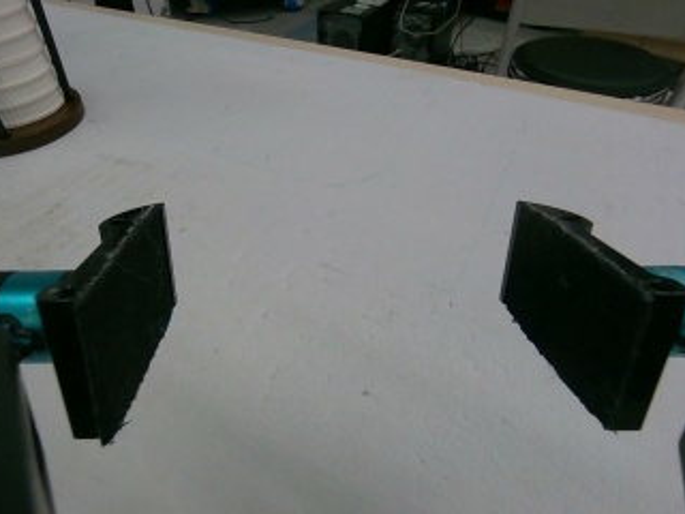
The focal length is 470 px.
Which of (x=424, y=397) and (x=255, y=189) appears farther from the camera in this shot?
(x=255, y=189)

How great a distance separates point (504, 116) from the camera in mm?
364

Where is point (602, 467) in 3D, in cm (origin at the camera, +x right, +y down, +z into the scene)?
(9.1, 7.4, 17.0)

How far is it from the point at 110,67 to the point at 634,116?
454mm

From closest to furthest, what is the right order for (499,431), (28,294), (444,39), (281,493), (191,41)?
(28,294) → (281,493) → (499,431) → (191,41) → (444,39)

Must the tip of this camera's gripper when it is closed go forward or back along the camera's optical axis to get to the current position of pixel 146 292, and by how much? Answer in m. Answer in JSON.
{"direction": "back", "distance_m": 0.021}

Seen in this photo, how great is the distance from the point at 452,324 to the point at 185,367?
119 mm

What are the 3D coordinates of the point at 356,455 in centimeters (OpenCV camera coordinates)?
(0.5, 7.1, 16.8)

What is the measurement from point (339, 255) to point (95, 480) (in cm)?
14.6

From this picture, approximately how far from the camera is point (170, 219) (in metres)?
0.262

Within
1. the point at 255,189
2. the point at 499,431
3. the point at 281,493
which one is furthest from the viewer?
the point at 255,189

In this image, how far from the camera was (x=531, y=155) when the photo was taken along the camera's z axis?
325 mm

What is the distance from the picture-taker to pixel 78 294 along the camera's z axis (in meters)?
0.067

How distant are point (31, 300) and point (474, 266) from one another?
0.677 feet

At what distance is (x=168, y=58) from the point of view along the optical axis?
445 millimetres

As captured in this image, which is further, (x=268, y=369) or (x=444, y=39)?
(x=444, y=39)

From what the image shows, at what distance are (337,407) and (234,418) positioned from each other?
0.040 metres

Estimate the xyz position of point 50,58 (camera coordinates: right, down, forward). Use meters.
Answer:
(-0.219, -0.149, 0.328)

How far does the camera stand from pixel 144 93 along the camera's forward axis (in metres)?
0.387

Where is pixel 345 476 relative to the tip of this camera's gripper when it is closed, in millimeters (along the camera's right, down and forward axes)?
(2, 70, 49)

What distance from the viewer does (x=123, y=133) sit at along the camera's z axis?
33.4 cm

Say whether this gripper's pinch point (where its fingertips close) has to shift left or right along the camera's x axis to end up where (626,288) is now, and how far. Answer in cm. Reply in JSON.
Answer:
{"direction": "right", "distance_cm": 4.6}

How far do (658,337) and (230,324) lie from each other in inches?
6.56

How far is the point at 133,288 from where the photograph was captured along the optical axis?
0.280 ft

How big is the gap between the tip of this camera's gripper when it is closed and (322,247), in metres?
0.137

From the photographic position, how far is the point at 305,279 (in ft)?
0.758

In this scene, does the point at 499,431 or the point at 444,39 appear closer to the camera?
the point at 499,431
